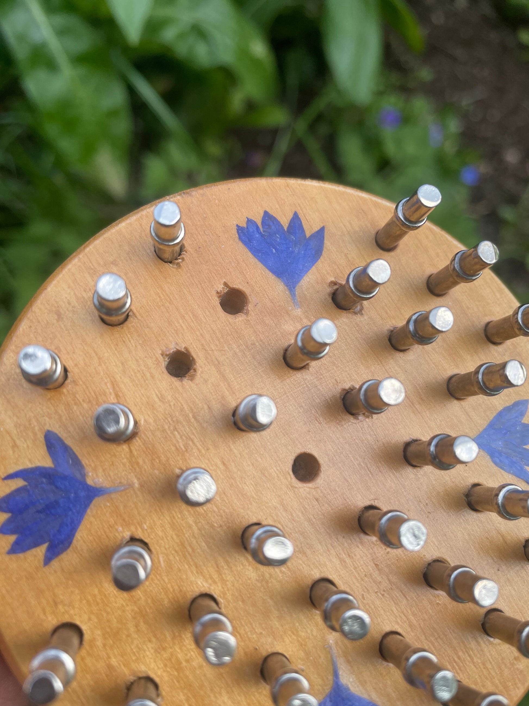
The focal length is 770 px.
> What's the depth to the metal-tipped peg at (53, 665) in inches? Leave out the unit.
6.0
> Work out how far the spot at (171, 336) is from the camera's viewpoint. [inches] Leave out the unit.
7.1
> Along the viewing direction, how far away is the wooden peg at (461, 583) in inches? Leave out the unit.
6.8
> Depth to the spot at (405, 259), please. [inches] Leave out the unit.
7.8
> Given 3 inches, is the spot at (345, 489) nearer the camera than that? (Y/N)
N.
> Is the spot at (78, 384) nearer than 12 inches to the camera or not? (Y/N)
Y.
